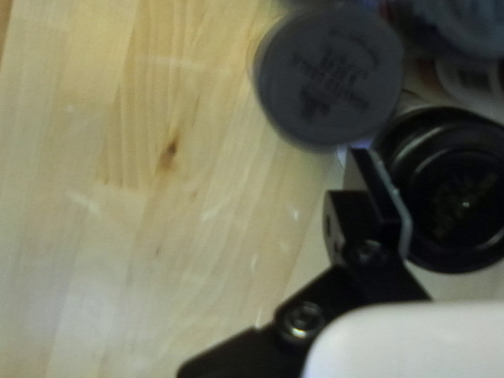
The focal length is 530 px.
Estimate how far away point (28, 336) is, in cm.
29.7
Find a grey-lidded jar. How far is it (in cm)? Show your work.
Position in the image: (329, 75)
Edges: (258, 99), (403, 53)
Span in pixels = sqrt((403 - 258)**2 + (99 - 53)**2) = 152 px
Real span ~ 4.3 cm
Distance = focal length * real span / span in pixels = 530 * 4.3 / 152 = 15.0 cm
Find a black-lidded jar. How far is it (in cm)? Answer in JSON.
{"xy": [460, 191], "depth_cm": 15.4}
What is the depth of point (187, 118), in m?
0.267
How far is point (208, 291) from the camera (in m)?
0.293
